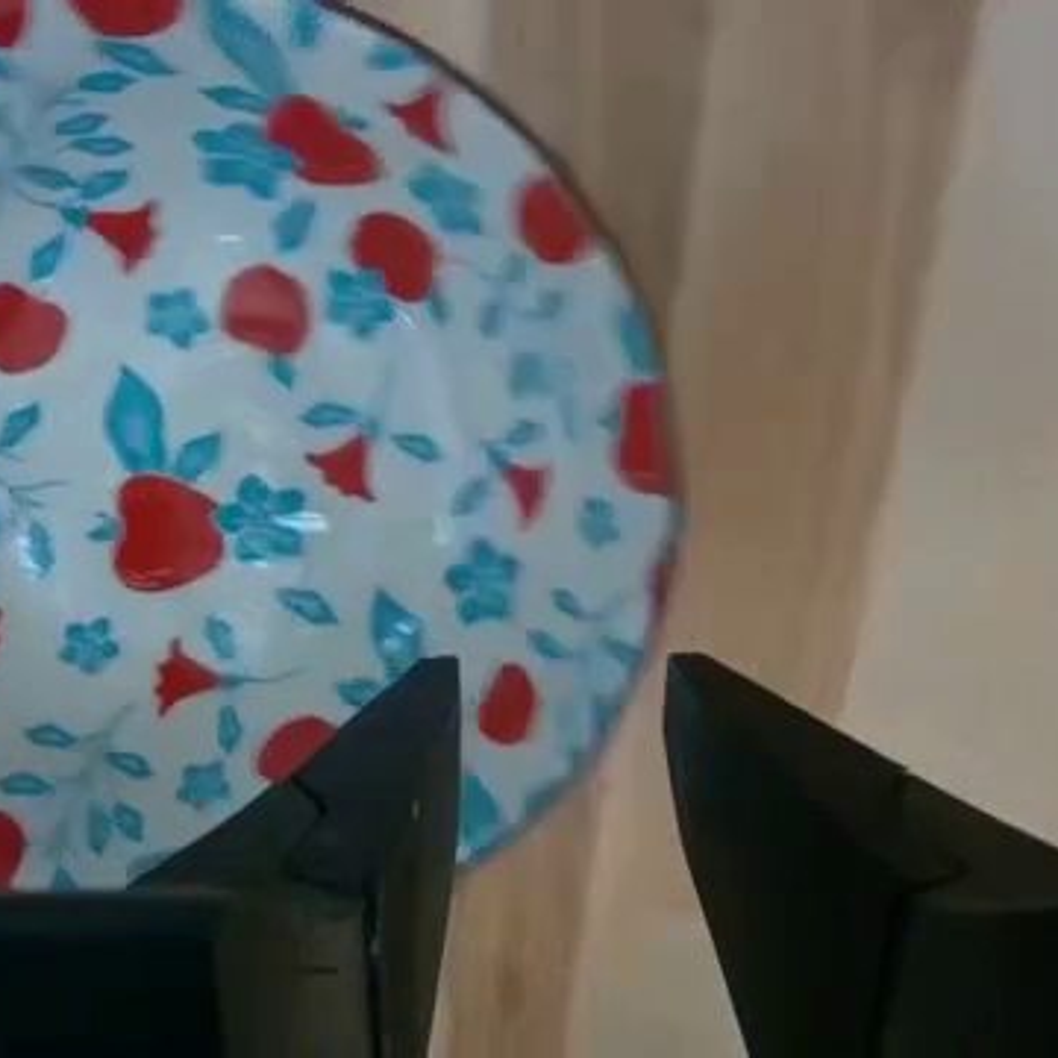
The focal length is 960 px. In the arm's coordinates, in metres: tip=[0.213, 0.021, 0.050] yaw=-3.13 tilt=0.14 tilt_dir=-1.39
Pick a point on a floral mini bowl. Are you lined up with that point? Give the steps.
Floral mini bowl: at (174, 415)
Where the gripper would land: (563, 641)
Error right in the image ≈ -0.062 m
Error up in the image ≈ 0.030 m
Image right, in the arm's axes = (cos(yaw), sin(yaw)) = (cos(-3.13), sin(-3.13)) = (-1.000, -0.012)
Image up, in the arm's axes = (-sin(yaw), cos(yaw)) = (0.012, -1.000)
Move = error right * image right + error up * image up = -0.062 * (-1.000, -0.012) + 0.030 * (0.012, -1.000) = (0.062, -0.029) m
Goal = tip + move = (0.213, 0.021) + (0.062, -0.029) = (0.275, -0.008) m
Length of the move = sqrt(0.062^2 + (-0.029)^2) = 0.068 m
Lined up (within 0.02 m)? 0.068 >= 0.02, so no
